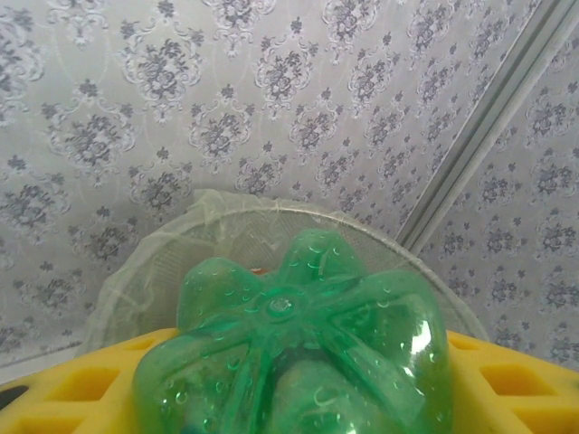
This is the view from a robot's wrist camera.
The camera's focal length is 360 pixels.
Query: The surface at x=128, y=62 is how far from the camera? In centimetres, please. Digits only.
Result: 27.7
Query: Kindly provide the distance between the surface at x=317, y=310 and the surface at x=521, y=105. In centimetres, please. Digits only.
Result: 59.7
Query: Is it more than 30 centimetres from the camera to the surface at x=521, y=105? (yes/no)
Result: yes
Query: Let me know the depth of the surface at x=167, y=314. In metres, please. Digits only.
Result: 0.273
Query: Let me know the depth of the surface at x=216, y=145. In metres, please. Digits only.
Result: 0.370
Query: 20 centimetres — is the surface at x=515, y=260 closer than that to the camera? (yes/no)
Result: no
